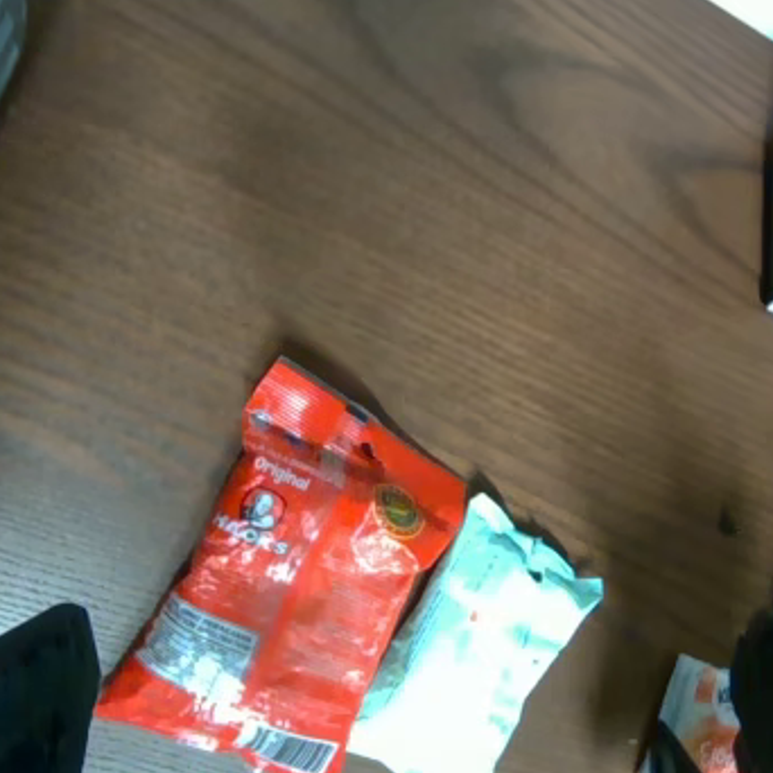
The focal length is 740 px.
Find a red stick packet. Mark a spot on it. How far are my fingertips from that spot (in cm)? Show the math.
Where the fingertips would meet: at (402, 648), depth ≈ 9.5 cm
Red stick packet: at (247, 672), depth ≈ 29.7 cm
Ahead = object depth - fingertip depth = 29.7 - 9.5 = 20.2 cm
Right of the fingertips ≈ -6.5 cm
Down from the fingertips ≈ 8.2 cm
Straight-line distance = sqrt(ahead^2 + right^2 + down^2) = sqrt(20.2^2 + (-6.5)^2 + 8.2^2) = 22.7 cm
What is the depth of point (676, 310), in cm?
40.4
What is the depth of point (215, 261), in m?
0.33
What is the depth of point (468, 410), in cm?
36.5
